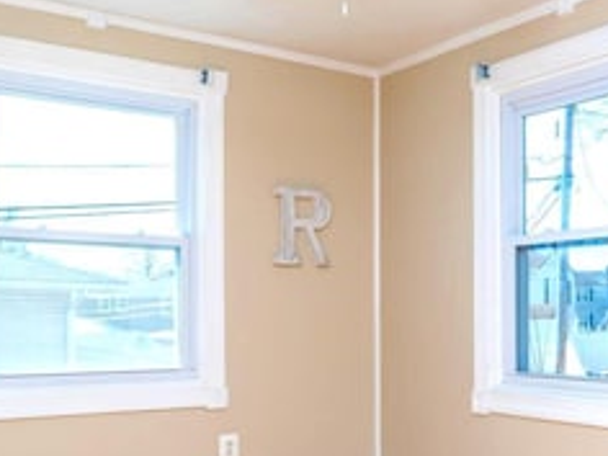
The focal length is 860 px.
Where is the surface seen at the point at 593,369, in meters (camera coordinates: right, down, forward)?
(1.19, 0.59, 3.36)

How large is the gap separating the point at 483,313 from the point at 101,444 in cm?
176

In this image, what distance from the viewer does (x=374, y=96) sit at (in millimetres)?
4668

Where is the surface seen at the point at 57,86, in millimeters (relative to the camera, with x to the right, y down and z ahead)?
(-1010, -595, 3991)

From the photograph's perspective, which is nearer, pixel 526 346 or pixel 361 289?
pixel 526 346

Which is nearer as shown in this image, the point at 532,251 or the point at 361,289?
the point at 532,251

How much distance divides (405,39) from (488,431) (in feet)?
6.18

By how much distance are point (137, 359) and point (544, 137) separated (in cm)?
209

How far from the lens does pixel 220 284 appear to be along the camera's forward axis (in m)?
4.16

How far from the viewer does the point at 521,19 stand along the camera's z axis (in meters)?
3.69

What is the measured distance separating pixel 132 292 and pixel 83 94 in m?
0.89

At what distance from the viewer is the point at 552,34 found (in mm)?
3530

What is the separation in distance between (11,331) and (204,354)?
801 millimetres

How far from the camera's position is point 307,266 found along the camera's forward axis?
173 inches

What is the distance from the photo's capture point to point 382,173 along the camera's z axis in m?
4.58

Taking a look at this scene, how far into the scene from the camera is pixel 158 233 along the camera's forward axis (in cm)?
415

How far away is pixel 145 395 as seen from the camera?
3.99 metres

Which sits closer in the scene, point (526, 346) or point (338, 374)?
point (526, 346)

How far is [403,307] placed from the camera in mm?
4373

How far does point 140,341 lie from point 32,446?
62 centimetres

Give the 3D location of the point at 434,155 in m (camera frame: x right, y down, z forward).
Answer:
(0.65, -0.35, 4.21)
